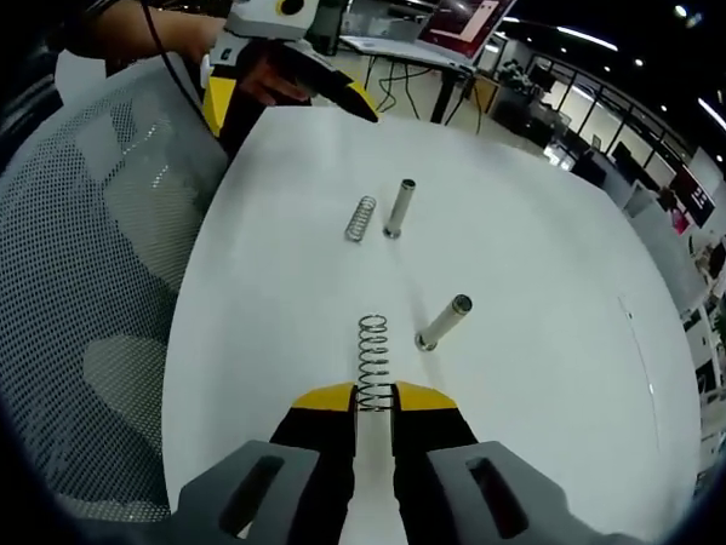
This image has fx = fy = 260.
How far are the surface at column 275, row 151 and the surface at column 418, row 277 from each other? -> 248 mm
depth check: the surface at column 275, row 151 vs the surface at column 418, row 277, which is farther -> The surface at column 275, row 151
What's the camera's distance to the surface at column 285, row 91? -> 226 mm
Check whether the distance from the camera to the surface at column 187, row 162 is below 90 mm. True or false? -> False
